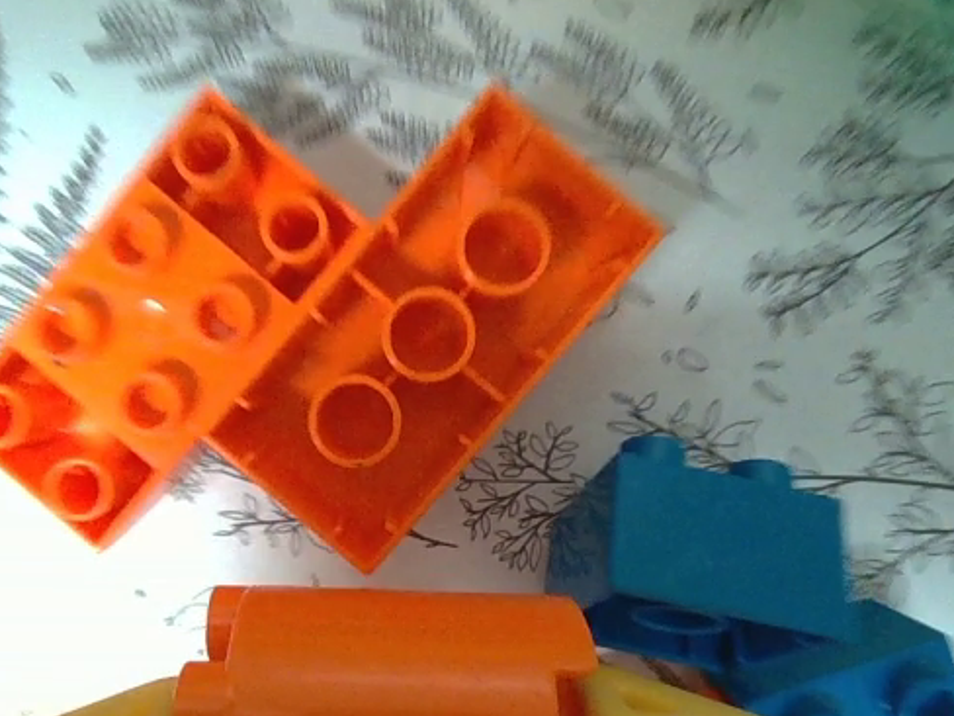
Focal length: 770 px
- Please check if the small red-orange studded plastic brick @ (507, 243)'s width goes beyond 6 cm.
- Nope
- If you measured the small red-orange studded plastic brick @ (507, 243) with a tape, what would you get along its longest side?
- Approx. 6.4 cm
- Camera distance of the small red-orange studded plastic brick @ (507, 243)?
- Approx. 10.9 cm
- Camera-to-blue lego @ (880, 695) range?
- Approx. 11.2 cm
